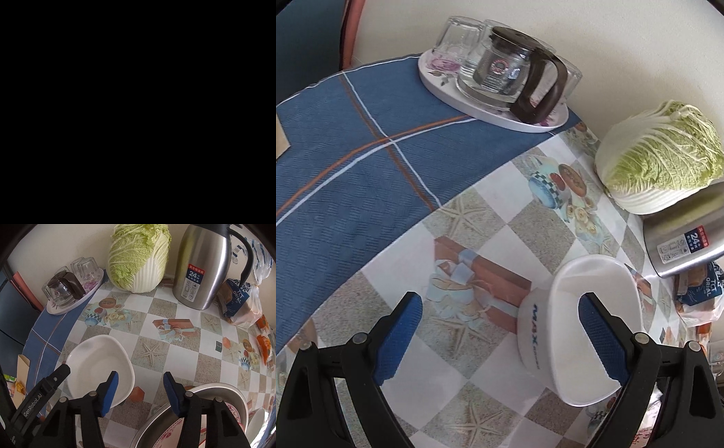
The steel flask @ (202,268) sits 14 cm from the camera.
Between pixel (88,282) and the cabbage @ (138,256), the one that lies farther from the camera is pixel (88,282).
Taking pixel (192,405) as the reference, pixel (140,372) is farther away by 13 cm.
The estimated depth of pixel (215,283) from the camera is 16 cm.
